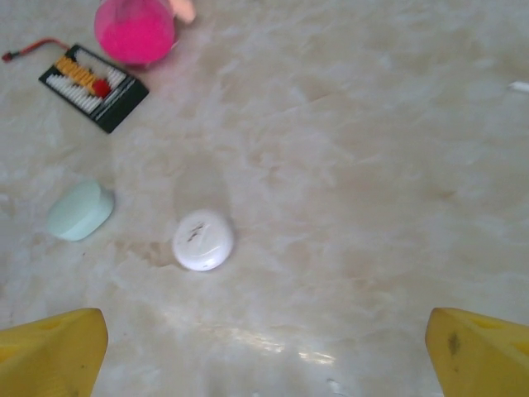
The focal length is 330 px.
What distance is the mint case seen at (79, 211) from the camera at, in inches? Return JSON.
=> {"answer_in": 11.2}
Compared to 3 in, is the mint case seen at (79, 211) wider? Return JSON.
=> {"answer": false}
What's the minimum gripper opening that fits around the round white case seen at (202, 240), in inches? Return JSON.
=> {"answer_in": 1.9}
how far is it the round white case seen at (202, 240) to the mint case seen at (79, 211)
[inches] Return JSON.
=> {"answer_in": 4.8}
